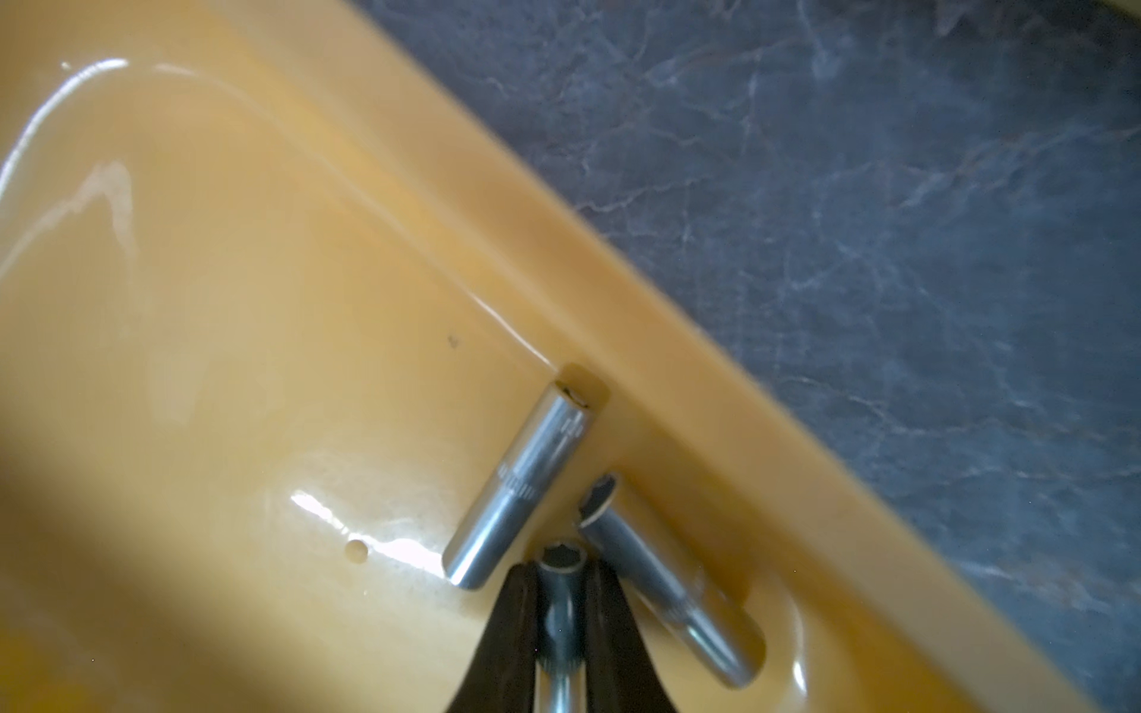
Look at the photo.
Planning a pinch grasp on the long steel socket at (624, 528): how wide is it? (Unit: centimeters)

1.4 centimeters

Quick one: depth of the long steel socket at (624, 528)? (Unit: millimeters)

83 millimeters

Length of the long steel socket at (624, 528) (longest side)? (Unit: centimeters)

5.1 centimeters

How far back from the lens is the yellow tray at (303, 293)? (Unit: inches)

3.5 inches

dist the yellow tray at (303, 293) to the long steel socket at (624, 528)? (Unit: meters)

0.085 meters

